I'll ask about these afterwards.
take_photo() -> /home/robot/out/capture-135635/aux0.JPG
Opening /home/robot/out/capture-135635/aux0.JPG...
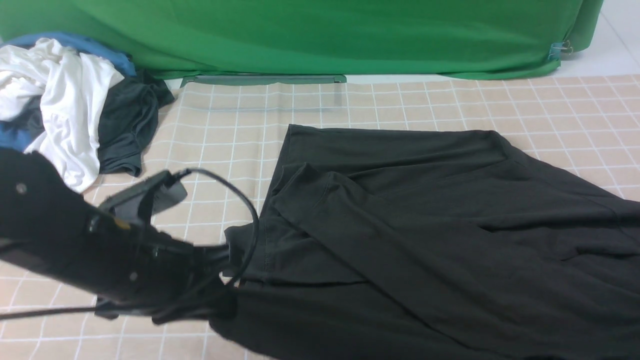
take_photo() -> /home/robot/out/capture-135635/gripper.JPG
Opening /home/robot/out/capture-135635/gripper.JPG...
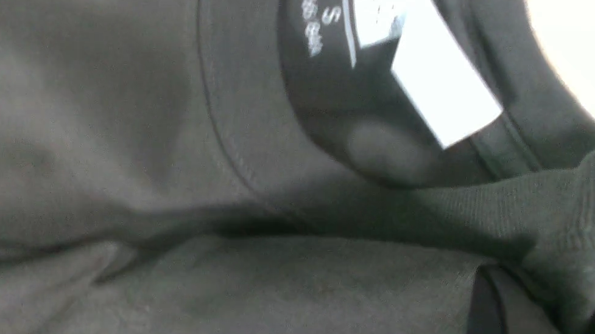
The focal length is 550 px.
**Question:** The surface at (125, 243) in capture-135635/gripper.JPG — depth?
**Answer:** 0.161 metres

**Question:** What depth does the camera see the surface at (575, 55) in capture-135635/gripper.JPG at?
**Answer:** 0.199 metres

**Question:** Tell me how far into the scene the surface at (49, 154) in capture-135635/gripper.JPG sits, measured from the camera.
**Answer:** 0.147 metres

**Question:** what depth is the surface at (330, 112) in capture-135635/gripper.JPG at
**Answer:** 0.168 metres

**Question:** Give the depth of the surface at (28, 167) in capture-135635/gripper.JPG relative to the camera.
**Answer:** 0.147 metres

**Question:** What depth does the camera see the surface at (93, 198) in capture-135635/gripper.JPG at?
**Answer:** 0.153 metres

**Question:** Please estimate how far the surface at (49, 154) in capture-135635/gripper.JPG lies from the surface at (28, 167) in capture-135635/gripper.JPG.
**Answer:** 0.006 metres

